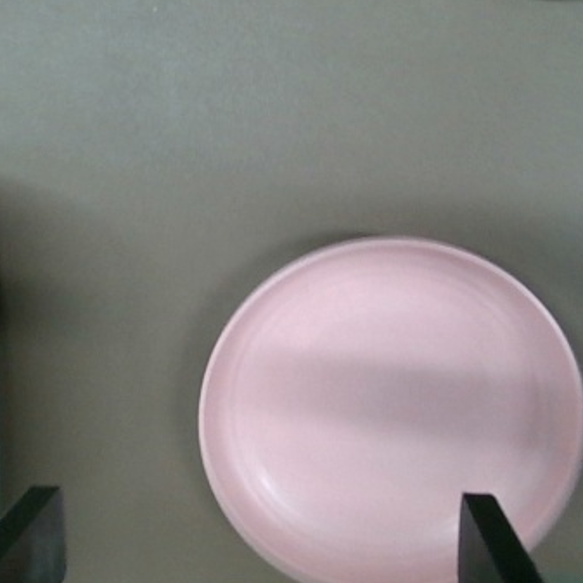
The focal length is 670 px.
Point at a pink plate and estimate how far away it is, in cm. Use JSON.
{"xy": [397, 414], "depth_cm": 36.7}
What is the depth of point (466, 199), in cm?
34.5
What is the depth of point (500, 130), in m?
0.338
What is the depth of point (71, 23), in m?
0.336
